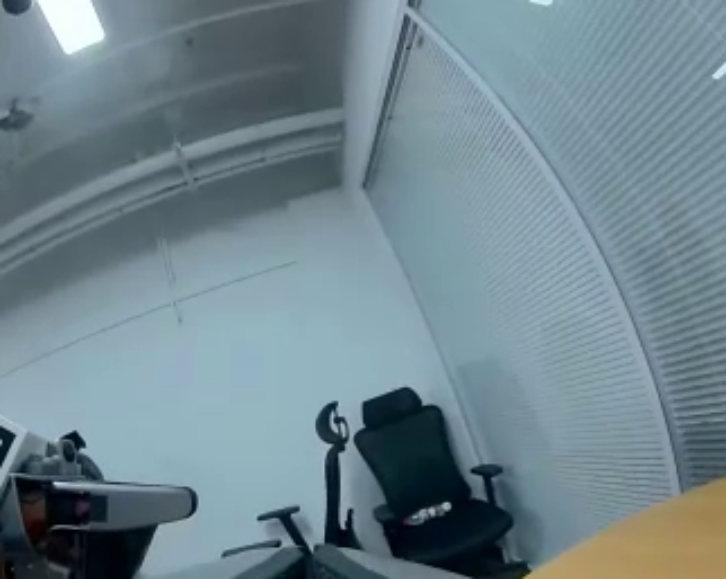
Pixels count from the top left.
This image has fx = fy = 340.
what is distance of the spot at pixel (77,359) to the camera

Roughly 1.68 m from the viewpoint.

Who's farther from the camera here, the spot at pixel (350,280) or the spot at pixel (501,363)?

That would be the spot at pixel (350,280).

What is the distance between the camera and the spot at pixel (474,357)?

Estimated at 1.54 m.

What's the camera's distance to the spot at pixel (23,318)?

It's about 1.72 m away.

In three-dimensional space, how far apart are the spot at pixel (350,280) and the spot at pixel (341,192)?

Approximately 0.69 m.

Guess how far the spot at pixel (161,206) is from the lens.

Roughly 2.22 m.

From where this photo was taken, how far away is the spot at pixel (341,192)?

Estimated at 2.45 m.

